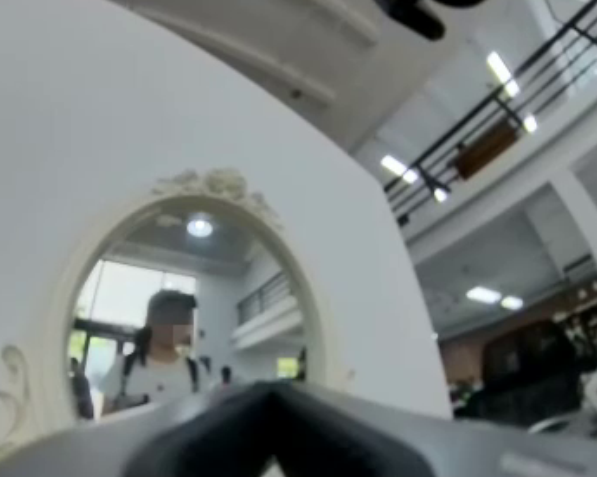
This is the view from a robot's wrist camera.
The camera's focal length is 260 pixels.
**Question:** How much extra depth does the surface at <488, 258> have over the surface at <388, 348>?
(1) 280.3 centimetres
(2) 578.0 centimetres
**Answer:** 1

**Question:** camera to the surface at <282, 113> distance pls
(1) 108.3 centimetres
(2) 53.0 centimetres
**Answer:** 1

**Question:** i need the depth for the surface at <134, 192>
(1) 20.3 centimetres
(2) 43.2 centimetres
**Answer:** 2

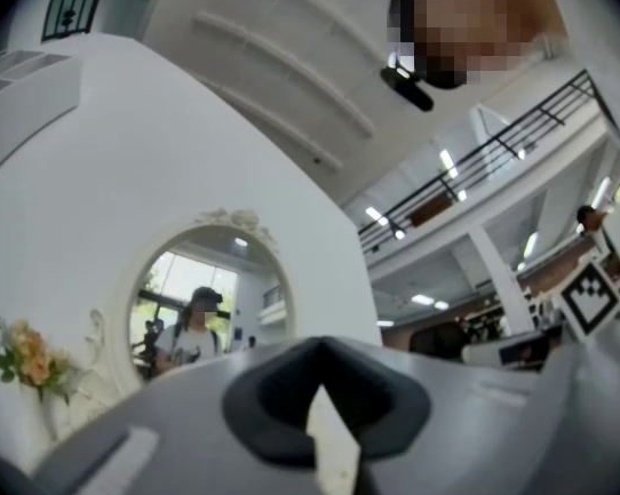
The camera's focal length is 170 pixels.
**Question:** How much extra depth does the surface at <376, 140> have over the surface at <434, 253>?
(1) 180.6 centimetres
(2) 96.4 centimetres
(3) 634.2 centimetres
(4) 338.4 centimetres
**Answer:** 1

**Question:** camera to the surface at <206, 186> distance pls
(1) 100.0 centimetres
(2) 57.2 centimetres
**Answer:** 2

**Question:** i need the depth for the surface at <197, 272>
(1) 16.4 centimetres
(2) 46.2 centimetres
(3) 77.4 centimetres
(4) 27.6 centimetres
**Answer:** 2

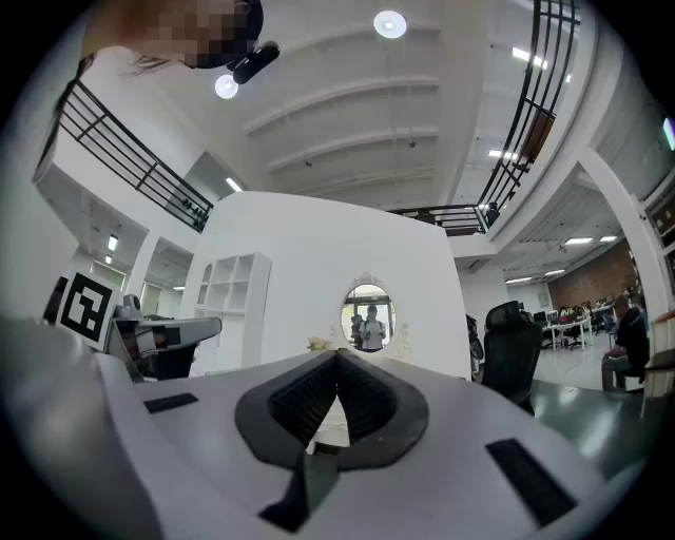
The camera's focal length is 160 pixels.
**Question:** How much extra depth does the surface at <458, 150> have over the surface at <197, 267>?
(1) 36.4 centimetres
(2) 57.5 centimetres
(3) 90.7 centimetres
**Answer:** 3

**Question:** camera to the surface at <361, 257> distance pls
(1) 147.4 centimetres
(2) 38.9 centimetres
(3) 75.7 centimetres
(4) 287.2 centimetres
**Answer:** 1

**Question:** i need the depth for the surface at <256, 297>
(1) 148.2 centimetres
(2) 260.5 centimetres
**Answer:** 1

